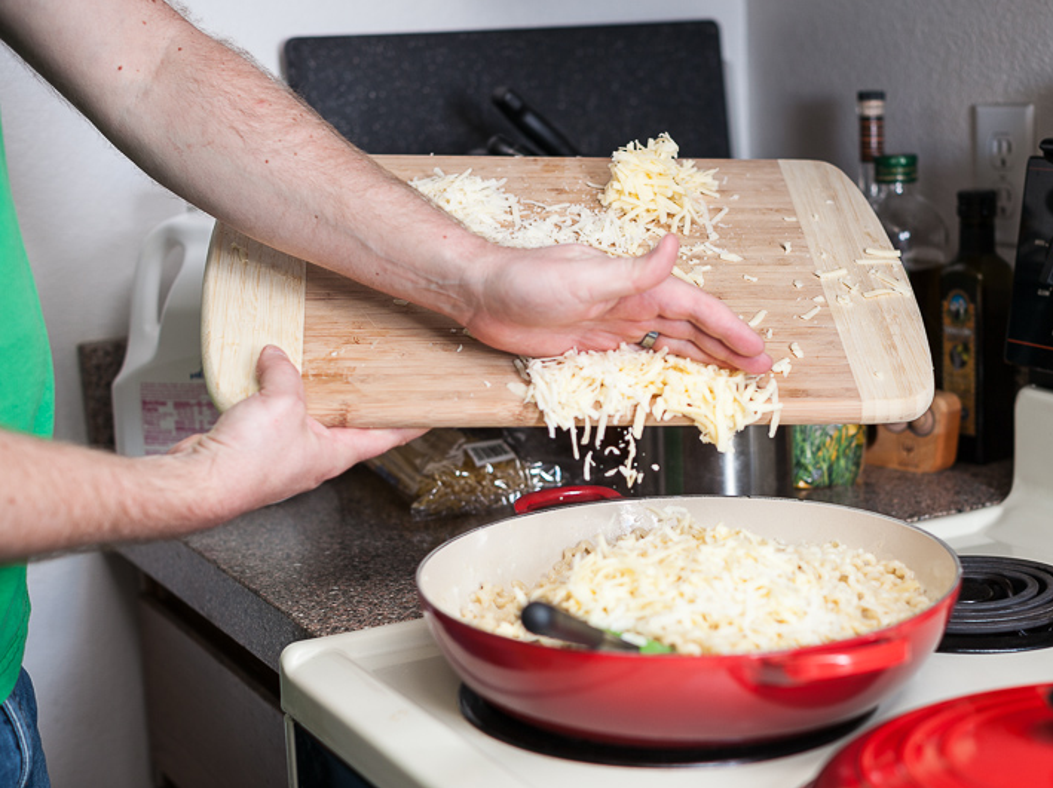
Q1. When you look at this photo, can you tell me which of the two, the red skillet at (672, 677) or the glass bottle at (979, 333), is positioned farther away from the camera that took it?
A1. glass bottle

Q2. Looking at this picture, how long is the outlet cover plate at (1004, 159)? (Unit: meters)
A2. 0.121

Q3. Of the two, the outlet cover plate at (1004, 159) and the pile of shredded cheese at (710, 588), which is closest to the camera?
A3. pile of shredded cheese

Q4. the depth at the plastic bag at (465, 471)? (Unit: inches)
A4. 56.9

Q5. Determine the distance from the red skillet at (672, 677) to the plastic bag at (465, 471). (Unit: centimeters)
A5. 51.4

